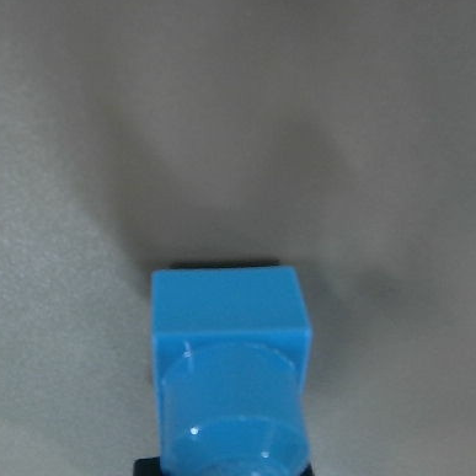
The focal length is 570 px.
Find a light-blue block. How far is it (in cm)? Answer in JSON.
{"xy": [233, 333], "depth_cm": 10.6}
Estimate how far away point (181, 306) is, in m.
0.113
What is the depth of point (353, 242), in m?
0.128
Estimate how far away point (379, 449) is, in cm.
17.7
